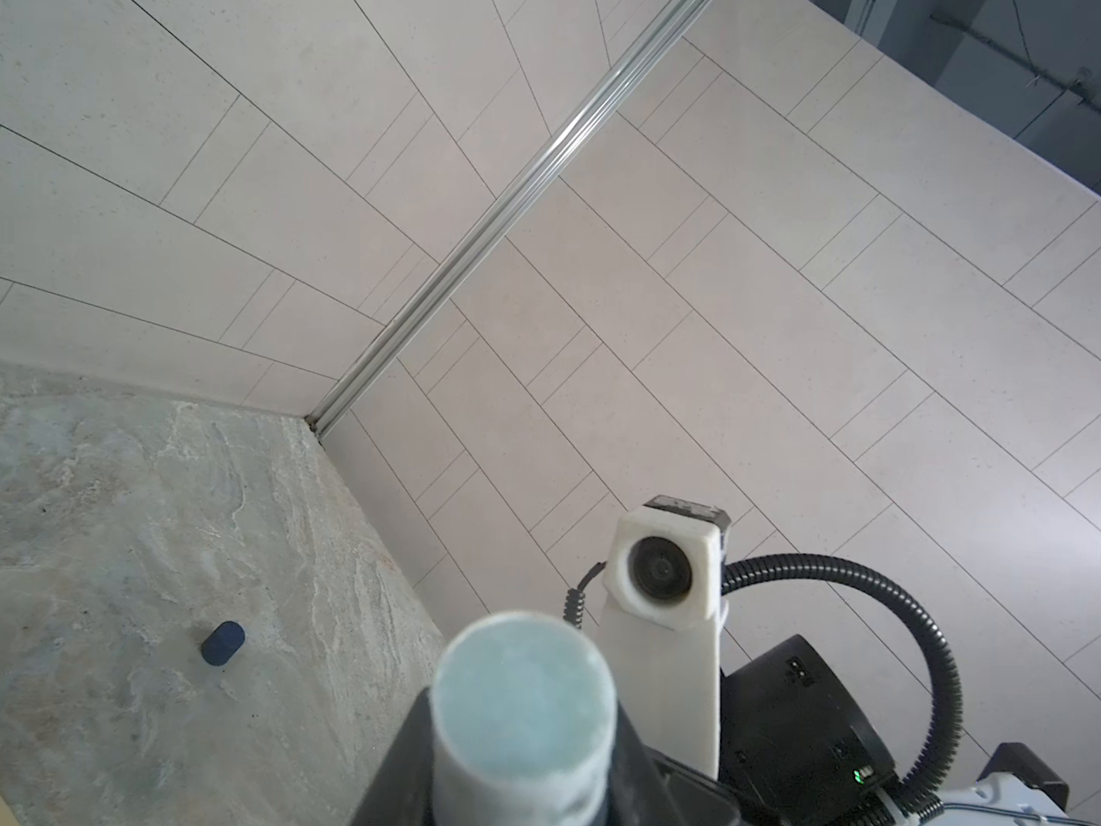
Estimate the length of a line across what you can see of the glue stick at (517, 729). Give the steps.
Actual size ≈ 2.4 cm
Endpoints: (432, 729), (617, 729)
Size in the image = 617 - 432 = 185 px
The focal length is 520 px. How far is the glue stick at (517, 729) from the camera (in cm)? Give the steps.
Distance = focal length · actual size / size in the image = 520 · 2.4 / 185 = 6.7 cm
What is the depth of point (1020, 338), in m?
0.609
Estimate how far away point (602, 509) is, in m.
0.743
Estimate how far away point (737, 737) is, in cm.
22.2
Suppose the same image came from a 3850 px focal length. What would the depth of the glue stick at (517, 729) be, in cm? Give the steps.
Distance = focal length · actual size / size in the image = 3850 · 2.4 / 185 = 49.9 cm
